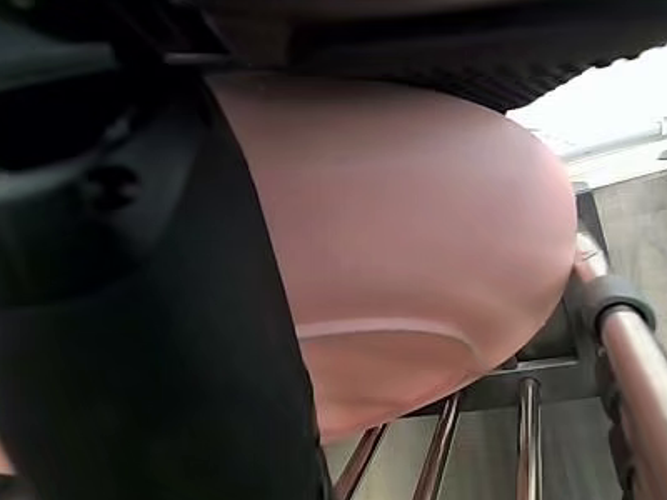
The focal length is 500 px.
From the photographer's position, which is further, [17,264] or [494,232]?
[494,232]

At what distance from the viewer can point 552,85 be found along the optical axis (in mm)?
74

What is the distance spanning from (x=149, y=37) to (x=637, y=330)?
0.080 meters

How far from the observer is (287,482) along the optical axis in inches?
2.68

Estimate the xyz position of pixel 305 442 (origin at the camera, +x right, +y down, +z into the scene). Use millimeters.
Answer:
(-4, 27, 71)

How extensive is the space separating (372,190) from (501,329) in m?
0.037

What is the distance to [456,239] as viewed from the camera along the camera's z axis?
0.081m

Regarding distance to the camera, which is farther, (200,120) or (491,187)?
(491,187)

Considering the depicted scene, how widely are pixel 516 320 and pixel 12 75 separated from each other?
3.21 inches

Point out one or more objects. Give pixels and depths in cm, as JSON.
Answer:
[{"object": "bowl", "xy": [421, 254], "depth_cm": 8.0}]

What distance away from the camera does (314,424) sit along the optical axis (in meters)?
0.077

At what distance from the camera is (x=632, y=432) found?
0.061m

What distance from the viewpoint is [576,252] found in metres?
0.099

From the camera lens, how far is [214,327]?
0.184ft

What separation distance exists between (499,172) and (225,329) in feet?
0.167

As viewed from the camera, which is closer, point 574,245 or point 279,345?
point 279,345

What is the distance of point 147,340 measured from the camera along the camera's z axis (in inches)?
2.02

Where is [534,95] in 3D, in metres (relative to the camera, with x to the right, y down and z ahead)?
(0.032, -0.025, 0.079)
